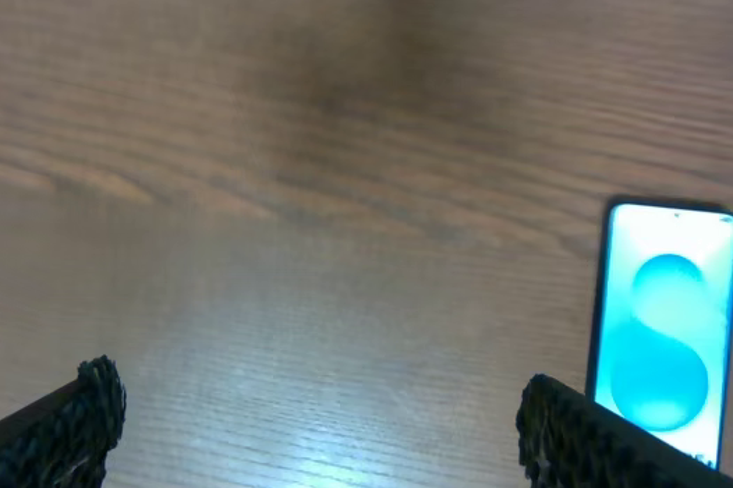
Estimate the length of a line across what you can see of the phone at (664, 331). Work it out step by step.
True size ≈ 7.8 cm
Edge pixels: (591, 324), (731, 338)
Size in pixels = √((731 − 591)² + (338 − 324)²) = 141 px
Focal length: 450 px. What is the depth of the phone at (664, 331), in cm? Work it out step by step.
Depth = focal length × true size / size in pixels = 450 × 7.8 / 141 = 24.9 cm
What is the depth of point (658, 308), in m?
0.259
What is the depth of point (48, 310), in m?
0.270
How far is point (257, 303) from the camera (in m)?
0.269
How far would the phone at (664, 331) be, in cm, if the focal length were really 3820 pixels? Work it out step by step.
Depth = focal length × true size / size in pixels = 3820 × 7.8 / 141 = 211.3 cm
